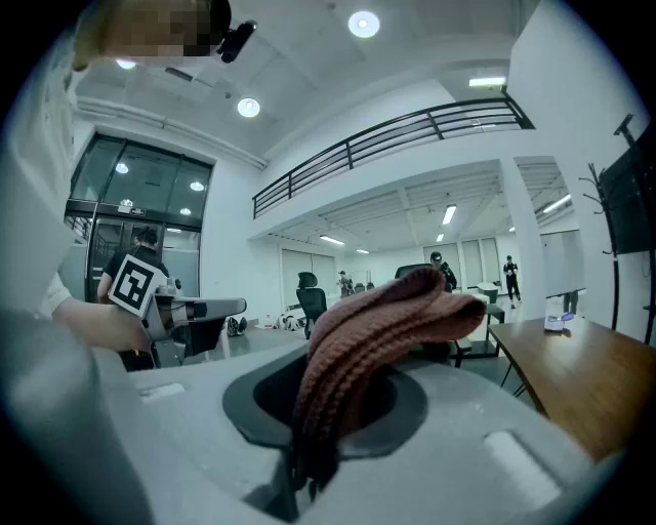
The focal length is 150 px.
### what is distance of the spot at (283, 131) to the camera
Approx. 3.33 m

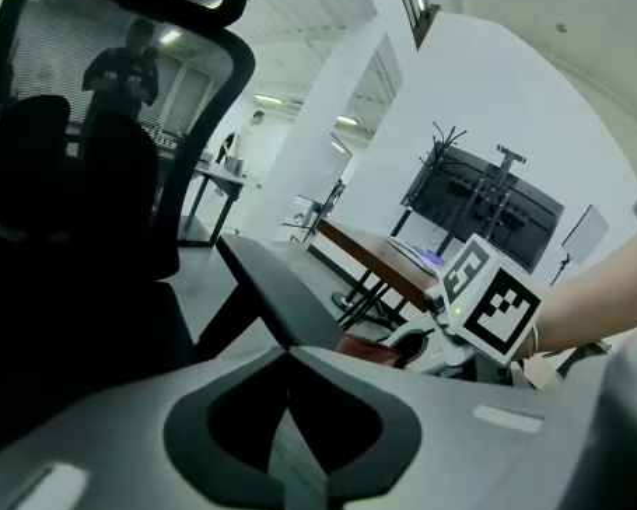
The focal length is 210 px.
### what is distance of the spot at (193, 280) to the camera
Approx. 1.10 m

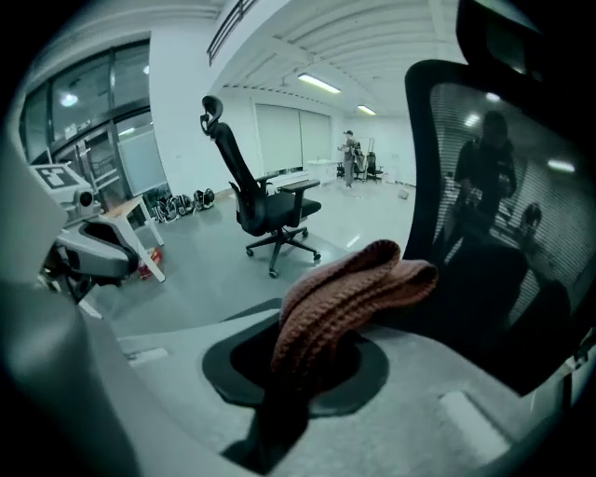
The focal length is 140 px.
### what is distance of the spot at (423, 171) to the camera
Approx. 0.14 m

